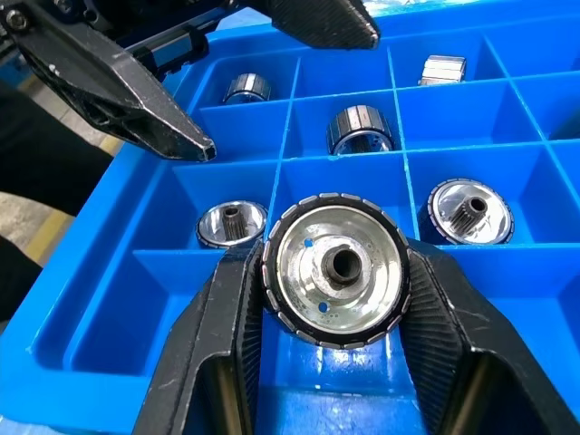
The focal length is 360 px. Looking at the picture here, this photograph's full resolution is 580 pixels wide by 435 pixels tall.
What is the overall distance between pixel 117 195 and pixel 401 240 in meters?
0.11

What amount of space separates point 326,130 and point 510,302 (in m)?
0.12

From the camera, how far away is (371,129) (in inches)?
6.44

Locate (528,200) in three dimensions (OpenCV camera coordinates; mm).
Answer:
(103, -8, 151)

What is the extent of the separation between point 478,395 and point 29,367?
0.11m

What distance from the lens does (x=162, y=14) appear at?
0.13 m

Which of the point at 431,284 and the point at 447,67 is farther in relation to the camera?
the point at 447,67

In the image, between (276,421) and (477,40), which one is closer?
(276,421)

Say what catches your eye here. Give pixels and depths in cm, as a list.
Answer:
- roller (334, 268): 8.3 cm

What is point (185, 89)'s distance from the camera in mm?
193

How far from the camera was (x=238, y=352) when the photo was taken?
0.201 ft

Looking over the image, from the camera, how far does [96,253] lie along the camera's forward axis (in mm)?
124

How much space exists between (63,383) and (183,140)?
0.240 ft

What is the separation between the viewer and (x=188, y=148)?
100 mm

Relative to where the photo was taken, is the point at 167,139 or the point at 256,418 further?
the point at 167,139

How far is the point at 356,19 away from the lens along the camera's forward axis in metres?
0.11

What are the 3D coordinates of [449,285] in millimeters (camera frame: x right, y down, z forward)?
(32, 13, 71)

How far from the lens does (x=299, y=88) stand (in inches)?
8.00
